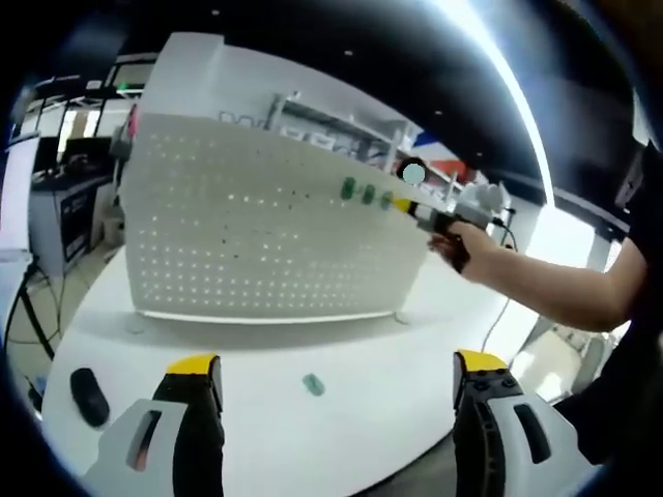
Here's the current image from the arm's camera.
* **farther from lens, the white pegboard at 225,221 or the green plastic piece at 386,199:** The green plastic piece.
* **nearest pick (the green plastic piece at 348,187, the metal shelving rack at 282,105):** The green plastic piece.
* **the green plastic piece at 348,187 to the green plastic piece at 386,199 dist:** 101 mm.
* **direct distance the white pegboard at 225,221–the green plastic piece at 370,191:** 279 mm.
